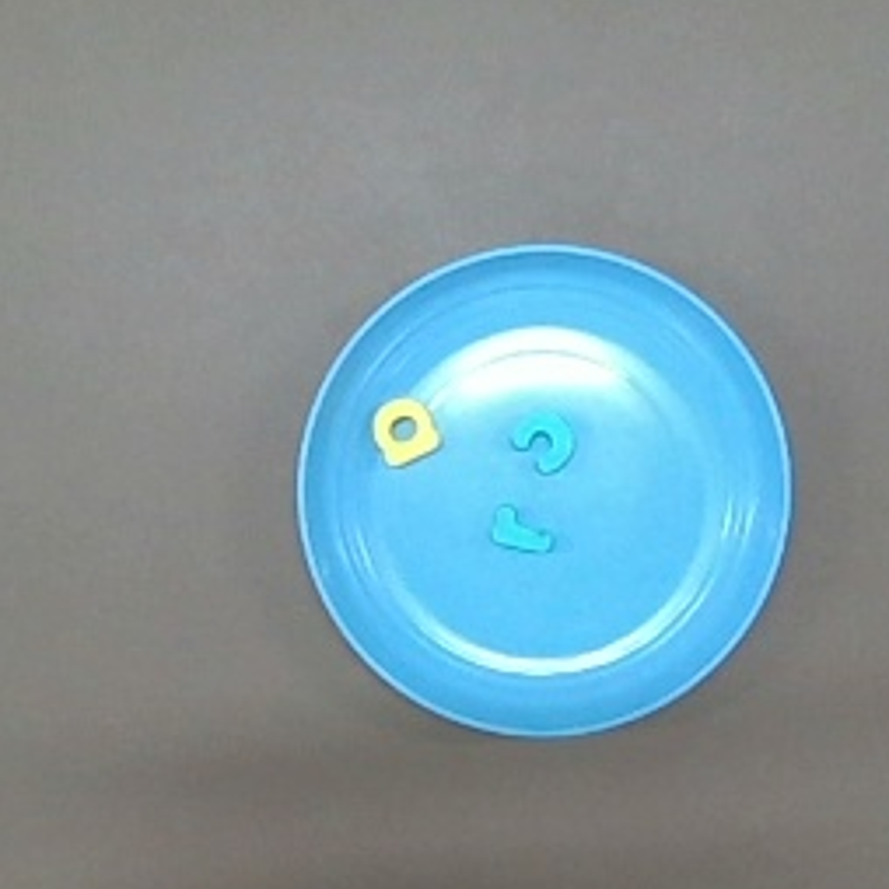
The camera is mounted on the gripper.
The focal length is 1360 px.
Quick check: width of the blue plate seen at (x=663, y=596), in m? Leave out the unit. 0.198
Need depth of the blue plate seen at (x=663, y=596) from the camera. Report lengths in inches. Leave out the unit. 22.3
